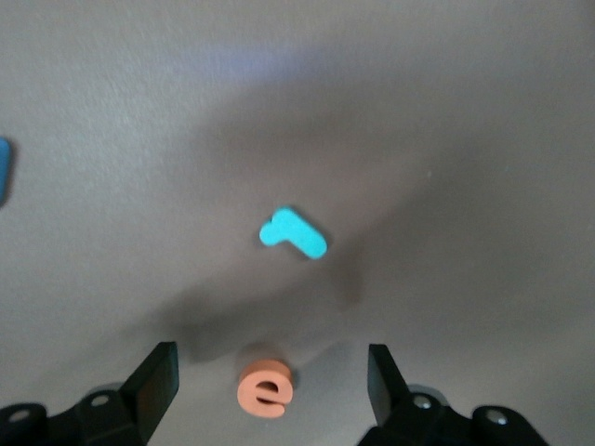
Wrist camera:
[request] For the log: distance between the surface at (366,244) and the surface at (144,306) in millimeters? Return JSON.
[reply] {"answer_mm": 99}
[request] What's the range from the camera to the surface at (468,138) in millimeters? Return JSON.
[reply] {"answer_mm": 145}
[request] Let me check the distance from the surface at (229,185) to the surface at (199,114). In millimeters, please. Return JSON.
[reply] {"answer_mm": 29}
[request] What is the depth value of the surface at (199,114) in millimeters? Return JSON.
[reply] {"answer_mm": 135}
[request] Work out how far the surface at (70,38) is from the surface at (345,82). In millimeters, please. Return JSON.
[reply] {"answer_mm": 99}
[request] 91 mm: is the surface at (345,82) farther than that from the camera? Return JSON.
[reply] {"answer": true}
